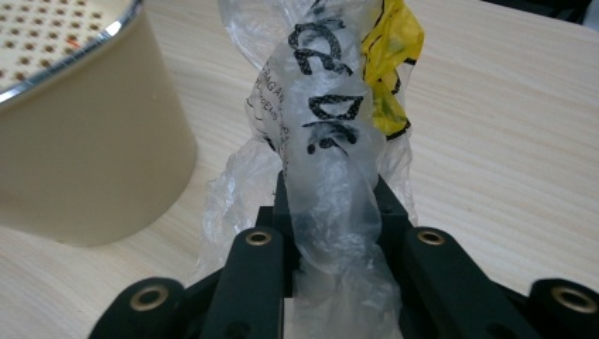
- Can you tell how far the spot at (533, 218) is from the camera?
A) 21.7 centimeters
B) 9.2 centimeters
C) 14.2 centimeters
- A
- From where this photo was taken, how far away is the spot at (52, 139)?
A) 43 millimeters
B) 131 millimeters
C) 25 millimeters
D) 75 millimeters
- B
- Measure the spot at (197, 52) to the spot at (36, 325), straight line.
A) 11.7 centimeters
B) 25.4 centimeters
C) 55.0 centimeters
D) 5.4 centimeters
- B
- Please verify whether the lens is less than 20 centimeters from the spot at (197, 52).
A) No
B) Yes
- A
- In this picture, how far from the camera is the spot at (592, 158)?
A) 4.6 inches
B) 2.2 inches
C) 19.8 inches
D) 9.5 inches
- D
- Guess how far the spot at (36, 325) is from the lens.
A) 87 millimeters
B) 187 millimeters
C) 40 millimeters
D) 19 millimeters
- B
